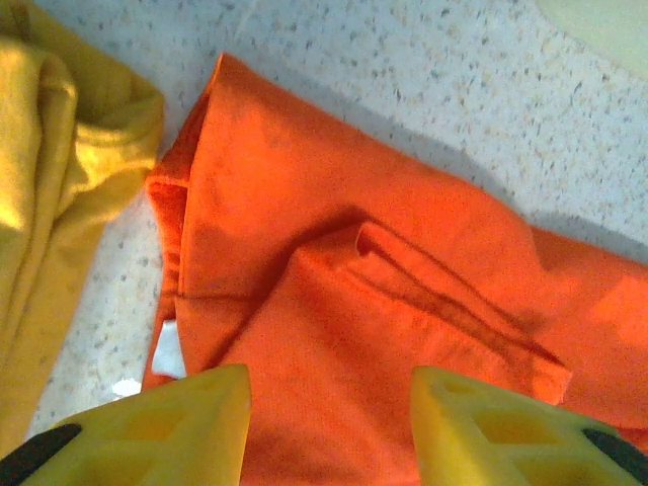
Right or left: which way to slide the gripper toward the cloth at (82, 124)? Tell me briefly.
Left, judging by the image.
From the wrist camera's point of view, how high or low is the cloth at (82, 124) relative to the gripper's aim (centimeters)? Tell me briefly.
Target offset 5.1 cm up.
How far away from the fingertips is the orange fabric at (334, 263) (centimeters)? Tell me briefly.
Approximately 7.6 cm.
